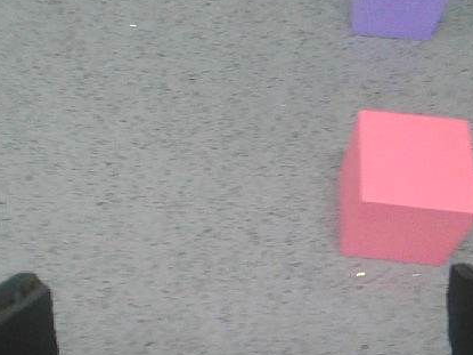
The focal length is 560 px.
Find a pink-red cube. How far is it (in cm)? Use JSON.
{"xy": [412, 204], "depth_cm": 27.7}
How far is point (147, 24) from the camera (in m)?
0.43
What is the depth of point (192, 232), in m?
0.33
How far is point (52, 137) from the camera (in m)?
0.36
